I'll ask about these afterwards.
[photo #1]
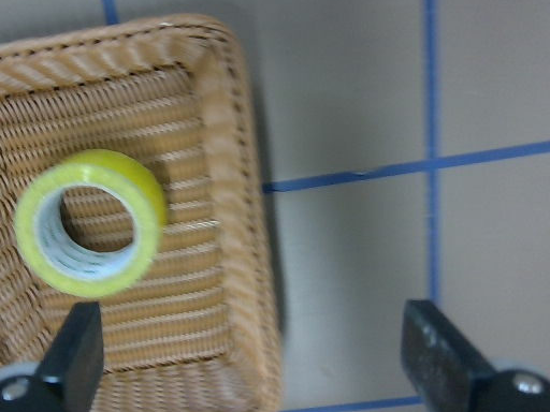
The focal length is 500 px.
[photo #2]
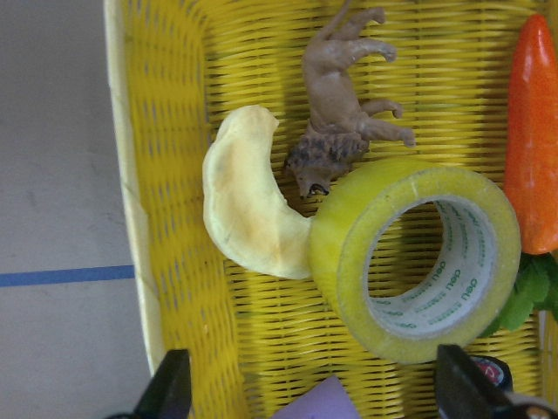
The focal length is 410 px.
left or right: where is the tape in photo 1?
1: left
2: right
1
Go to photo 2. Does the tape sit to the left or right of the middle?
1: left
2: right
2
